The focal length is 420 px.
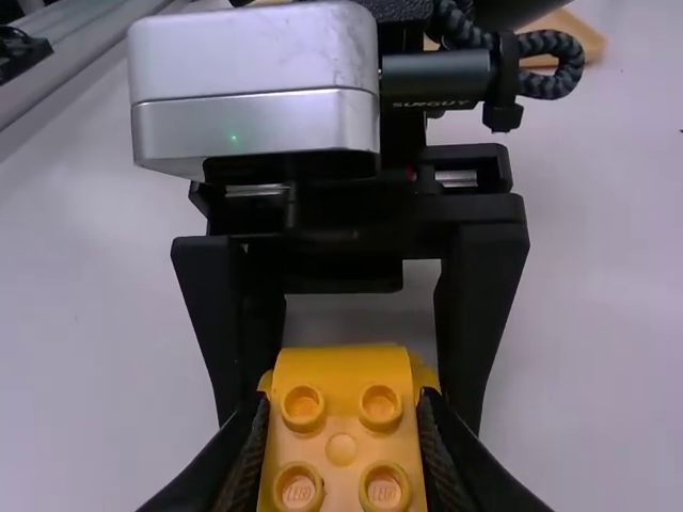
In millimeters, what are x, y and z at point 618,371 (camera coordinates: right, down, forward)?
(102, 41, 153)

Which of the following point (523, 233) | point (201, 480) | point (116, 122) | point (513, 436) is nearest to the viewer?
point (201, 480)

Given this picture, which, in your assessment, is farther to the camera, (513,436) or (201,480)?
(513,436)

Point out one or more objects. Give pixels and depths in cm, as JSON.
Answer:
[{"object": "studded yellow block", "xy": [343, 417], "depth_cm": 9.0}]

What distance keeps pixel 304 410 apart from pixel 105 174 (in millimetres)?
262

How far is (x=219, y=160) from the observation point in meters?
0.08

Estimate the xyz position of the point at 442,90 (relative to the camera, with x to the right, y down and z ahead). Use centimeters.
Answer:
(2.1, -3.7, 8.9)

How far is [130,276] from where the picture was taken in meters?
0.21

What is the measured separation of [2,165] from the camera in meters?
0.30

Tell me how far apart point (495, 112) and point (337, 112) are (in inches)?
1.79

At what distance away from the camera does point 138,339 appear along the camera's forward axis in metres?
0.18

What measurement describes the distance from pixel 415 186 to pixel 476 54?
41 mm

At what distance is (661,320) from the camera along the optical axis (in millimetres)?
168

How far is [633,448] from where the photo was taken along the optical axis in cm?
13.4

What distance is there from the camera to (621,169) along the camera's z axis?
24.3 cm

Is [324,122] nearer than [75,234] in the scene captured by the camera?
Yes

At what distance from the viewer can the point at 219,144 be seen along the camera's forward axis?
0.07 m

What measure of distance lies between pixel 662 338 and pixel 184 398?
18.7 cm
